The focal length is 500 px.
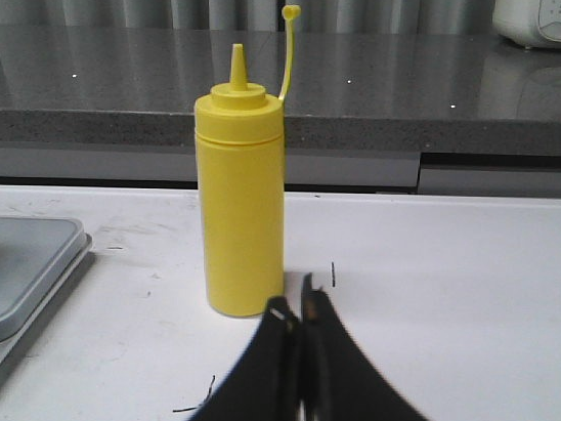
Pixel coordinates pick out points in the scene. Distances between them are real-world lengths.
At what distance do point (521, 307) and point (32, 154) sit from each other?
541mm

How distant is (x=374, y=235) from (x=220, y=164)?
22.9 centimetres

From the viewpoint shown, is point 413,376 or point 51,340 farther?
point 51,340

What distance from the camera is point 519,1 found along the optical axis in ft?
2.943

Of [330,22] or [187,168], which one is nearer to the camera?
[187,168]

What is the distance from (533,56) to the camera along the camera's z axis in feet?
2.875

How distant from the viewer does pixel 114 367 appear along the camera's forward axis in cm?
35.2

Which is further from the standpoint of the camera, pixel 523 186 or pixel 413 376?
pixel 523 186

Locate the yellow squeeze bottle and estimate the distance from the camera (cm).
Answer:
(239,208), 35.0 cm

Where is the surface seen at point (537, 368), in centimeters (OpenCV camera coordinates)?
(17.7, 10.8, 35.0)

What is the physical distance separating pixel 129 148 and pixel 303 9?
671mm

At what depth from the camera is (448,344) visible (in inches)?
14.57

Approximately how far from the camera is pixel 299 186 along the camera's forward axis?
0.609 meters

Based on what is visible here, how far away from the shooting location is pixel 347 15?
3.580 ft

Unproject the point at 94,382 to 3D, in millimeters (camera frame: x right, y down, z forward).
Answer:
(-122, 113, 341)

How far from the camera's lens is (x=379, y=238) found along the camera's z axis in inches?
19.97

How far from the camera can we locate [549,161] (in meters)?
0.576

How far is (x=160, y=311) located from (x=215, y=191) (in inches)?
4.79
